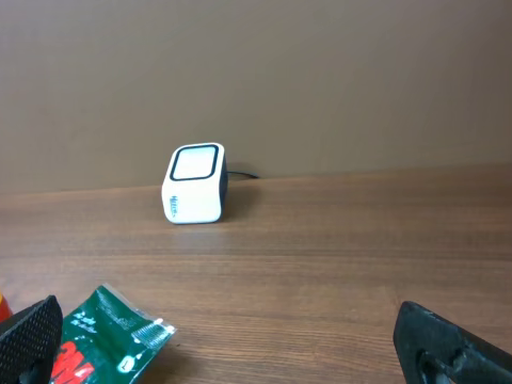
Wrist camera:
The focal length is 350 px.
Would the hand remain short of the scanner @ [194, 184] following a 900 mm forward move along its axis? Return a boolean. false
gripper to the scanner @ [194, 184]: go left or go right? left
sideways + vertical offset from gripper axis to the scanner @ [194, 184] 53 mm left, 134 mm down
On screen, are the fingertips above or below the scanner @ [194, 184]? below
